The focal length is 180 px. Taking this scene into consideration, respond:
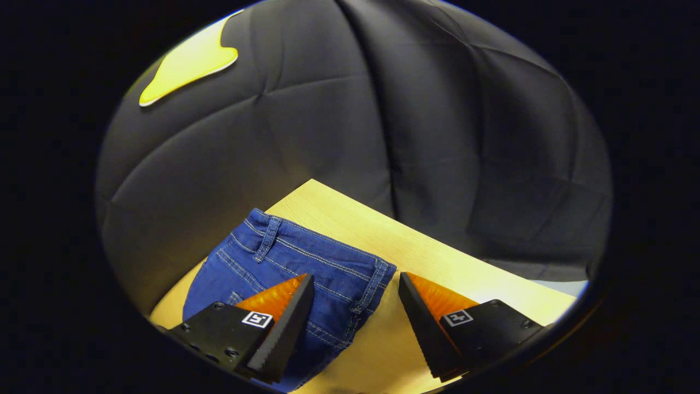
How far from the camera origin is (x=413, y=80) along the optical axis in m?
0.273

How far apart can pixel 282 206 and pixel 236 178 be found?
10.2cm

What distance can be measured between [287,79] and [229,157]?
166 millimetres

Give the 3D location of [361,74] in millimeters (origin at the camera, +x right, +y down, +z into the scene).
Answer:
(23, -301, 275)

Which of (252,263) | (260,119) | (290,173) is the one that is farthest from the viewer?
(290,173)

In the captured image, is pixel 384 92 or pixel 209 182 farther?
pixel 384 92

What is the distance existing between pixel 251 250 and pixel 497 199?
561 millimetres

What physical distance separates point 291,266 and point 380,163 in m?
0.372

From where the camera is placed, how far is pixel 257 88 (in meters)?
0.177

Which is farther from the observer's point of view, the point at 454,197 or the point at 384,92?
the point at 454,197

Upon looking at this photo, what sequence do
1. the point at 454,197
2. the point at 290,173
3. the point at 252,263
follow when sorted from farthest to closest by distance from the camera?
the point at 454,197, the point at 290,173, the point at 252,263

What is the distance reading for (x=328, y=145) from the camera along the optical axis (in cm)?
31.9

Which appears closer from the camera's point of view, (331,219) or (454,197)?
(331,219)

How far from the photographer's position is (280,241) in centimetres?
15.4

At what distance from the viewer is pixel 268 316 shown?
0.214 feet

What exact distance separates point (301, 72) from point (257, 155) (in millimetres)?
173

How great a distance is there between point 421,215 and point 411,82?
16.44 inches

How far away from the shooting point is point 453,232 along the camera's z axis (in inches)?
20.52

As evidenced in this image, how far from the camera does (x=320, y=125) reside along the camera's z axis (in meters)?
0.279

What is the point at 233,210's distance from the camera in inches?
9.33

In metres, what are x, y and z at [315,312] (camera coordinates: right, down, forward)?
(-0.027, 0.095, 0.105)

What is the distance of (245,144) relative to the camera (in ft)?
0.673

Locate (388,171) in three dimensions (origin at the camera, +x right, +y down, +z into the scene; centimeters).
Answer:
(10.1, -9.2, 46.2)
